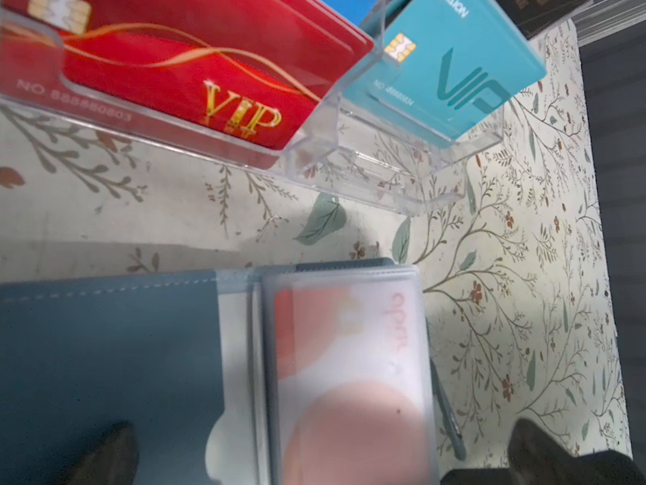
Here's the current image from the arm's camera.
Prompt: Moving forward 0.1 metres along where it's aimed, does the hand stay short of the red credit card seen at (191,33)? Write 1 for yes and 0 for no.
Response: 0

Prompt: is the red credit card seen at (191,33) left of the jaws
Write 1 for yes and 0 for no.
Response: 1

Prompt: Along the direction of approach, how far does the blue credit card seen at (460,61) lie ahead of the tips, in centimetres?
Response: 10 centimetres.

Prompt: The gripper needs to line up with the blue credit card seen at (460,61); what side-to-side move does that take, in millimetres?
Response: 59 millimetres to the right.

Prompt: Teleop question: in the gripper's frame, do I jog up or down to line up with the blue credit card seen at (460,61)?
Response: Up.

